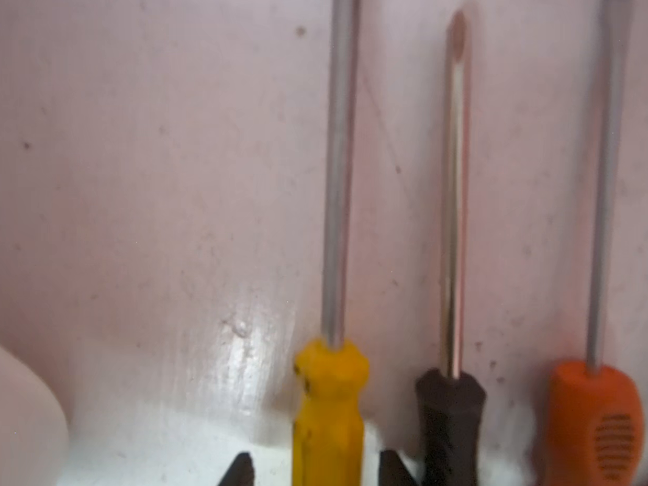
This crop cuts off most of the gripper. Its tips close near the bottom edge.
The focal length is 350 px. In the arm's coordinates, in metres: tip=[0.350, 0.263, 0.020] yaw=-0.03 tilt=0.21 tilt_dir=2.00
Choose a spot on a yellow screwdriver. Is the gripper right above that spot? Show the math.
Yellow screwdriver: pixel (326, 424)
Going straight down, the gripper lands at: (325, 470)
Error right in the image ≈ 0.000 m
Error up in the image ≈ 0.020 m
Image right, in the arm's axes = (cos(yaw), sin(yaw)) = (cos(-0.03), sin(-0.03)) = (1.000, -0.030)
Image up, in the arm's axes = (-sin(yaw), cos(yaw)) = (0.030, 1.000)
Move = error right · image right + error up · image up = 0.000 · (1.000, -0.030) + 0.020 · (0.030, 1.000) = (0.001, 0.020) m
New position = tip + move = (0.350, 0.263) + (0.001, 0.020) = (0.351, 0.283) m
Length of the move = √(0.001² + 0.020²) = 0.02002 m
Lined up (within 0.02 m)? 0.02002 ≥ 0.02, so no
